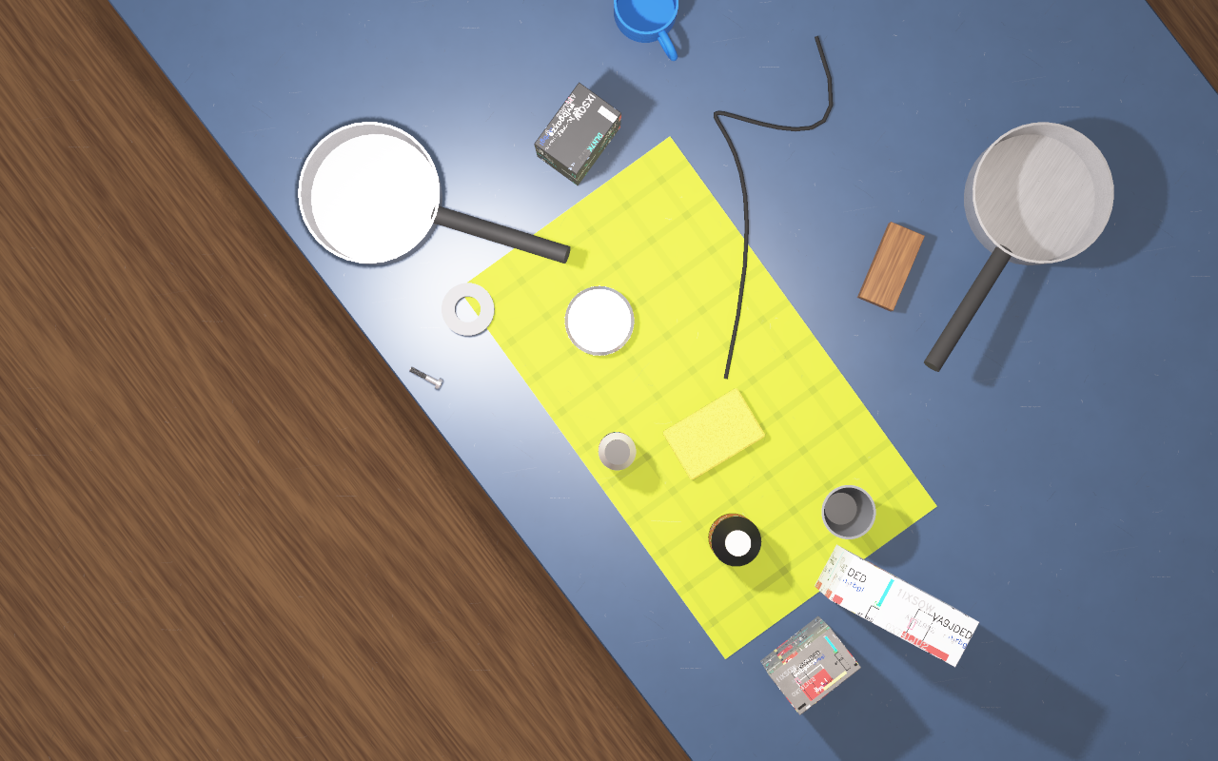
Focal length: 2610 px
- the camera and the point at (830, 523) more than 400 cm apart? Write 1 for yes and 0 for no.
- 0
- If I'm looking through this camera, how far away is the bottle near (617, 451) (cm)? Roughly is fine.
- 308 cm
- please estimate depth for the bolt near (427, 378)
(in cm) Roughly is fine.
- 321 cm
